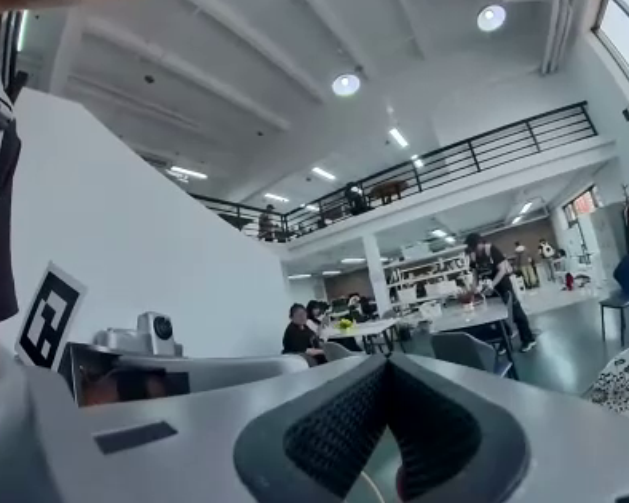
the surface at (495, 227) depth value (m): 5.89
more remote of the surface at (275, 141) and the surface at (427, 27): surface at (275, 141)
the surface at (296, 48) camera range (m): 4.25
